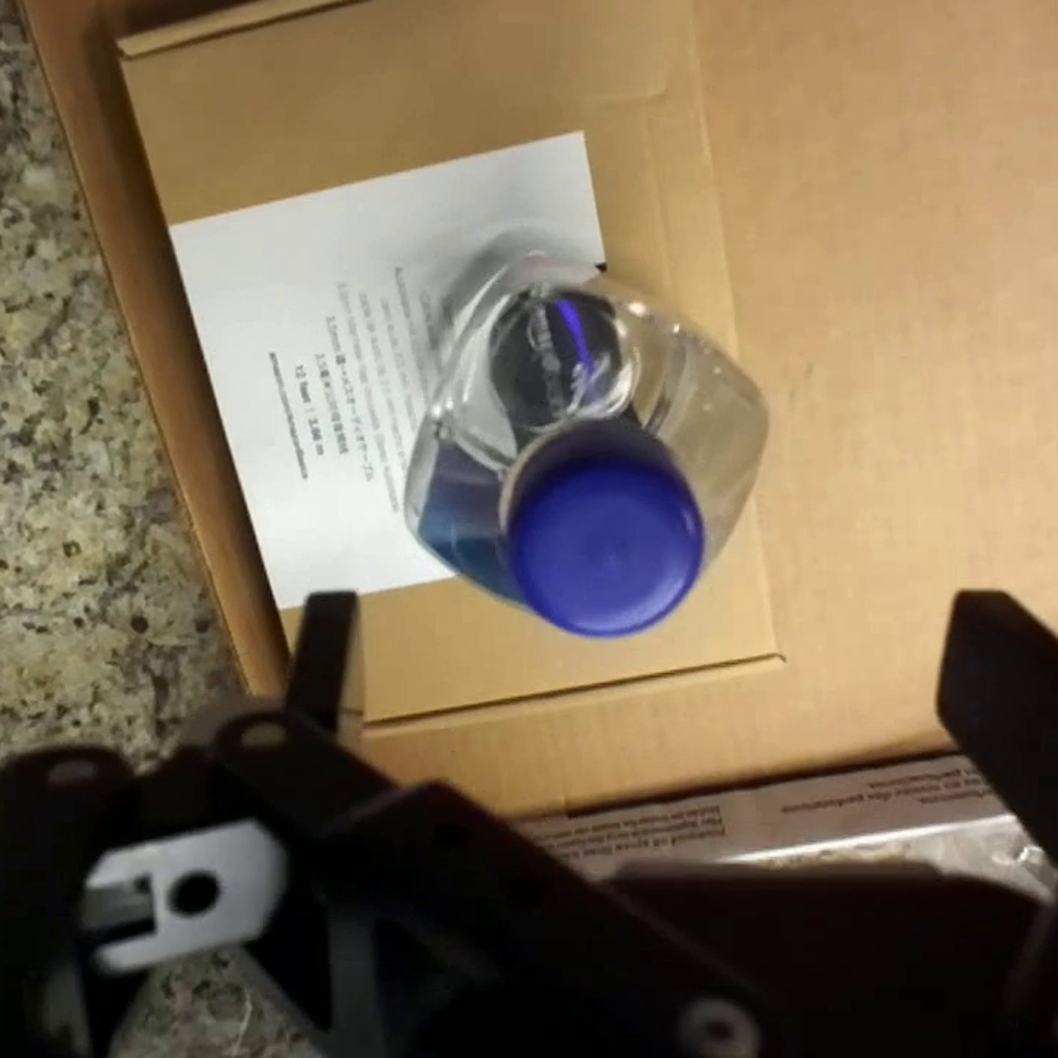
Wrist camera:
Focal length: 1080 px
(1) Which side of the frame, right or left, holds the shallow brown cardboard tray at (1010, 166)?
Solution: right
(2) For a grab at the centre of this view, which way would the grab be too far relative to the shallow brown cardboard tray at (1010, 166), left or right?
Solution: left
